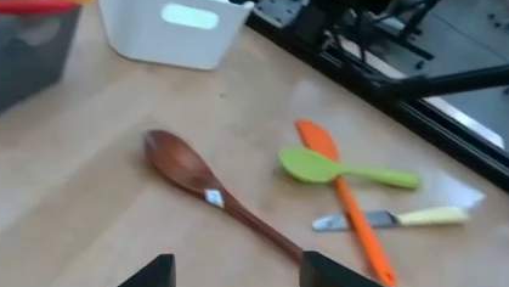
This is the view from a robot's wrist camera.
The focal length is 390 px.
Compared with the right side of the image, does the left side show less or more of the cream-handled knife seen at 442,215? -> Less.
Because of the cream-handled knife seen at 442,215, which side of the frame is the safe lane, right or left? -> Left.
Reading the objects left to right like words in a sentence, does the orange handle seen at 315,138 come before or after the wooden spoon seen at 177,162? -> After.
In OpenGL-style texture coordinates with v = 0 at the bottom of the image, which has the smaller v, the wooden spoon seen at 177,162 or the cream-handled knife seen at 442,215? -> The cream-handled knife.
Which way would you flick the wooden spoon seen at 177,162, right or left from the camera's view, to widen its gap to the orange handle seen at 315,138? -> Left.
